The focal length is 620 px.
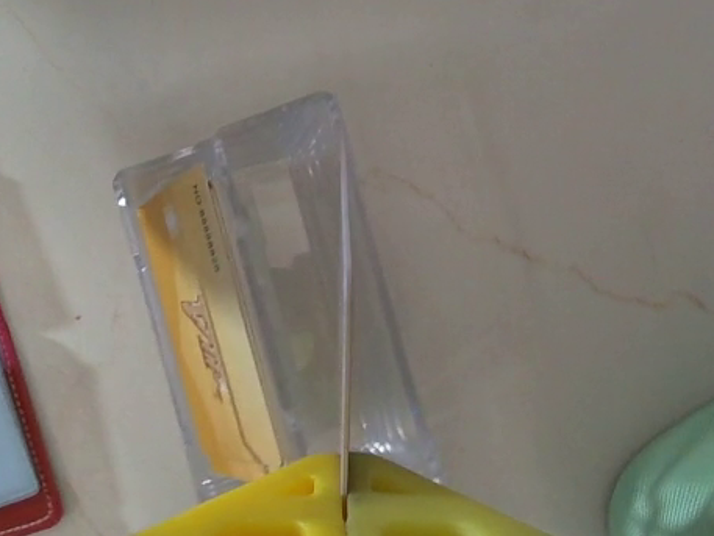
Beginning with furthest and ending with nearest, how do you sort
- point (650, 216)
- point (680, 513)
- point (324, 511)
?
1. point (650, 216)
2. point (680, 513)
3. point (324, 511)

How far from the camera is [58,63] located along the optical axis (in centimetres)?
21.5

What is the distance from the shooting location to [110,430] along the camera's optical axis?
0.705 ft

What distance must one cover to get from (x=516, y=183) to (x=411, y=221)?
3.7 centimetres

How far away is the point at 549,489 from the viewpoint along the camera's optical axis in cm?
20.8

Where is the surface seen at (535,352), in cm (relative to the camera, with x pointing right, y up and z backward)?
(6.0, -2.8, -20.8)

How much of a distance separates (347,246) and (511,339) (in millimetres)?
64

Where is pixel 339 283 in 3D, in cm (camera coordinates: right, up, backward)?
(-0.6, -0.5, -21.1)

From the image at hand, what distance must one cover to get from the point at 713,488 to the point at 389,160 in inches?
5.33

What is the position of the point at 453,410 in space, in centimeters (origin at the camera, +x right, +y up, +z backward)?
(3.3, -4.8, -21.0)

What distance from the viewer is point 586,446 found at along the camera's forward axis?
208mm

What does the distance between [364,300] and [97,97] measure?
0.391 ft

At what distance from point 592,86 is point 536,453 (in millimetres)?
125

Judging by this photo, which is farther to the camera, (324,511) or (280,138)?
(280,138)

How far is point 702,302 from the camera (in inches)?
8.10

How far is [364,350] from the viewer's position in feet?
0.69

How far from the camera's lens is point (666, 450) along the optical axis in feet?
0.64

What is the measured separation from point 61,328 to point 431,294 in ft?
0.43

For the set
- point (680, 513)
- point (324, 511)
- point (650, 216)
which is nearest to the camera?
point (324, 511)

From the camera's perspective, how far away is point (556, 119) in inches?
8.18

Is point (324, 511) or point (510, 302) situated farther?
point (510, 302)

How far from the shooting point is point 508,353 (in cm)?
20.9
